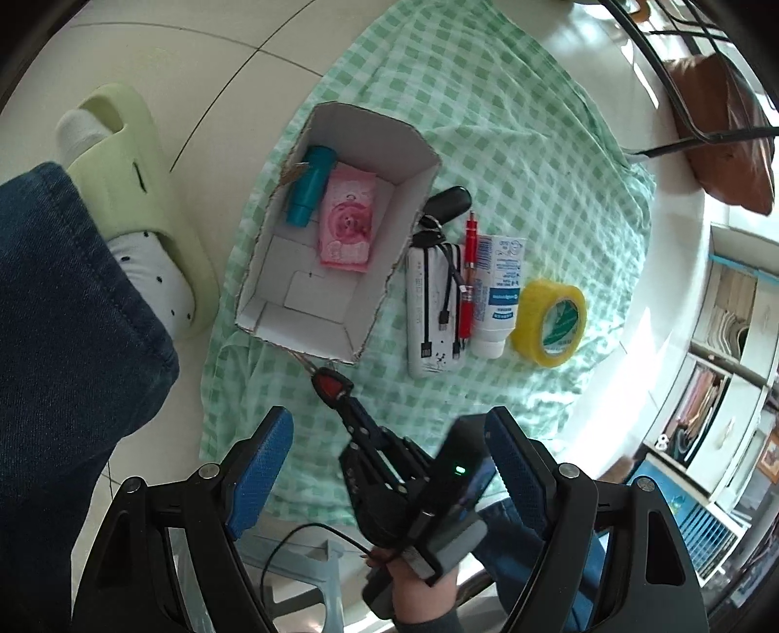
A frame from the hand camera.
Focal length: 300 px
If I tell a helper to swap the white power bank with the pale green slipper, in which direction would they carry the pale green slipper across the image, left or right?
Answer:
Right.
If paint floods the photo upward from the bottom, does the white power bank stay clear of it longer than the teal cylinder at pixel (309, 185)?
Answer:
No.
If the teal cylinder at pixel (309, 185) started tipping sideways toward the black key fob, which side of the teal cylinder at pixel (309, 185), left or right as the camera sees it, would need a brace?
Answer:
Right.
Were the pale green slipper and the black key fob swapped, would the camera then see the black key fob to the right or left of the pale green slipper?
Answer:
Left.
